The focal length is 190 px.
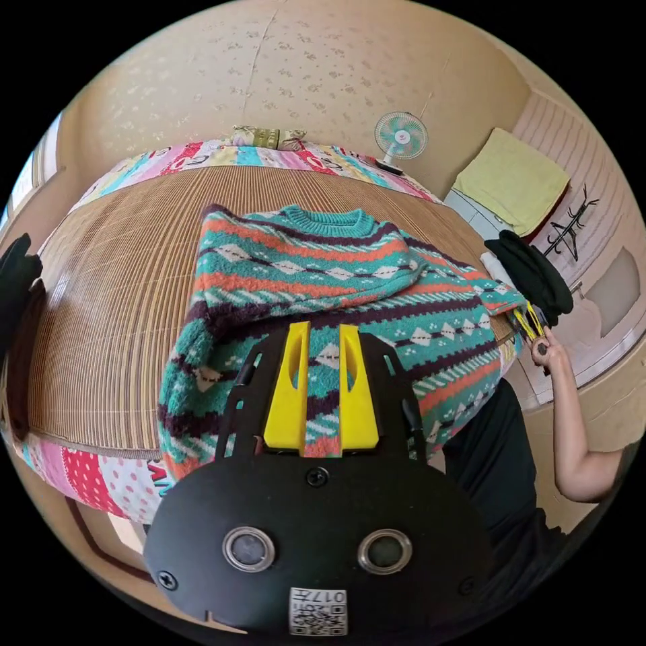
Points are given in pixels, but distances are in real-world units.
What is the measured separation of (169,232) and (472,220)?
296.7cm

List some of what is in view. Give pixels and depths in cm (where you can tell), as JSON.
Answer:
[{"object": "patterned knit sweater", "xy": [324, 296], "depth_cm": 33.1}, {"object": "small standing fan", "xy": [400, 137]}, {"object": "bamboo mat", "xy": [114, 303]}, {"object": "yellow-green towel", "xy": [515, 177]}]

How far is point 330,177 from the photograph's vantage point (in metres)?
0.80

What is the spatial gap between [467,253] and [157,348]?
1211 millimetres

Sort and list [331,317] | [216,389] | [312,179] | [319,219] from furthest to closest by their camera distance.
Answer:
[312,179] → [319,219] → [331,317] → [216,389]

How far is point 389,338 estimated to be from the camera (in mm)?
333

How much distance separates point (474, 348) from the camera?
0.39m

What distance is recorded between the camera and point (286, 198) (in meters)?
0.55

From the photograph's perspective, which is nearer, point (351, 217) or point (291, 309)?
point (291, 309)

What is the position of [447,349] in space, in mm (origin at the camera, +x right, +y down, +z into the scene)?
(265, 43, 360)

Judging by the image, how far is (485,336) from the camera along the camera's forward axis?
0.43m

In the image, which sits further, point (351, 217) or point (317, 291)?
point (351, 217)

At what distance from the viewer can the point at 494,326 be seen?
0.52m

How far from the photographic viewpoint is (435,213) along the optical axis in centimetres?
93.8

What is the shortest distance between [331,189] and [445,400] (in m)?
0.86

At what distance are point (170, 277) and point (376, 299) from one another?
416 millimetres

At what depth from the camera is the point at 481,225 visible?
5.561 feet

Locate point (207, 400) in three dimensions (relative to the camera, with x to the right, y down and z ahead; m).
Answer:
(-0.151, 0.091, 0.207)
